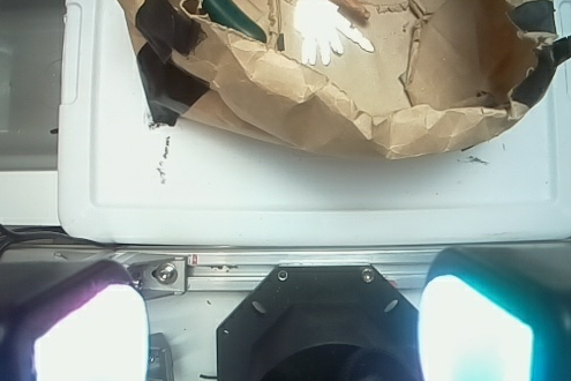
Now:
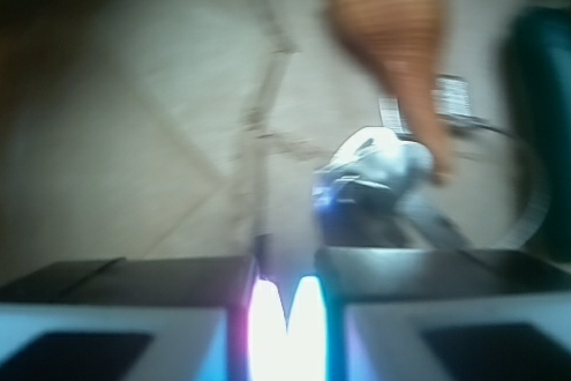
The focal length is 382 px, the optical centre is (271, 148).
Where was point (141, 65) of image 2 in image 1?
out of view
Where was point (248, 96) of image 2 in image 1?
out of view
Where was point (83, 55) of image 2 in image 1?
out of view
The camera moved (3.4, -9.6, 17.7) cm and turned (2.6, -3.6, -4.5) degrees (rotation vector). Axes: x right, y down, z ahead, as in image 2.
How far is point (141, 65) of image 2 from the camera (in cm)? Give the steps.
Same point in image 1: out of view, so can't triangulate
Depth: about 13.0 cm
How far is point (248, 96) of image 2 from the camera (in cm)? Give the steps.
Same point in image 1: out of view, so can't triangulate
Depth: about 12.5 cm
